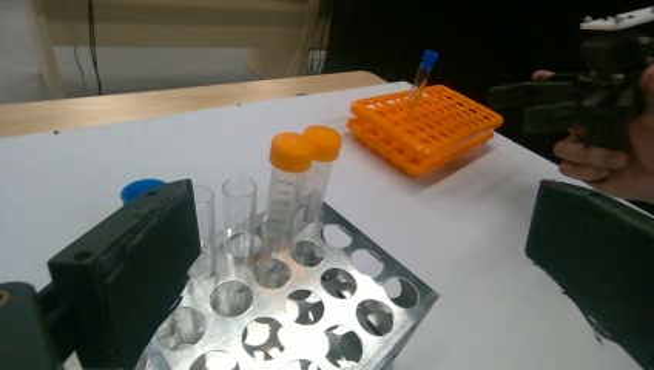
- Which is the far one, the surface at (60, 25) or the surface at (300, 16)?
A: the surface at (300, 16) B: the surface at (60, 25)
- A
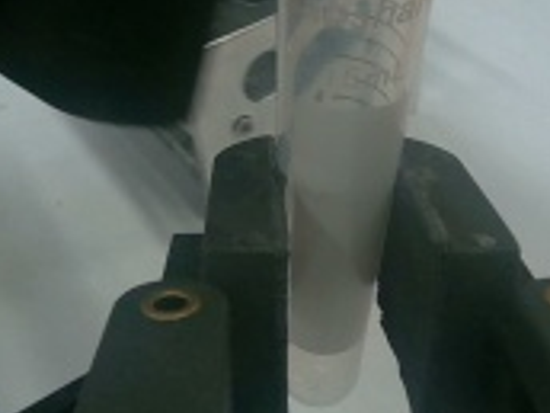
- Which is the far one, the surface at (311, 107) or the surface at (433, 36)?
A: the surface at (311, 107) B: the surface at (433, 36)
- B
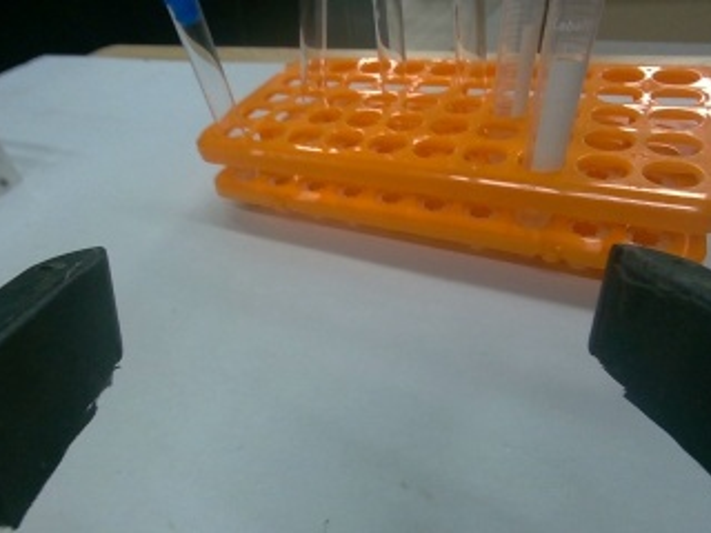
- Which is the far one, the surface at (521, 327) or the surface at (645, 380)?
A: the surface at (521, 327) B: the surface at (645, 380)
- A
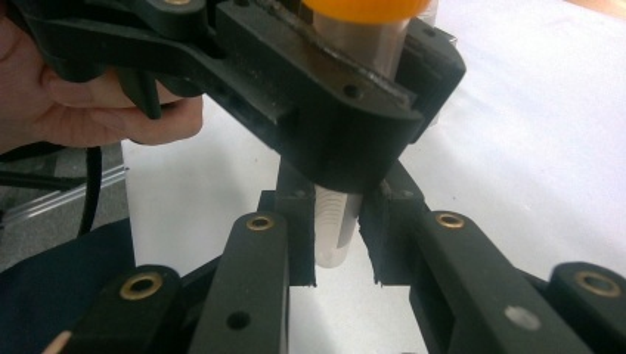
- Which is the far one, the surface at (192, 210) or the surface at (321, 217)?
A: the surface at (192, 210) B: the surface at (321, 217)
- A
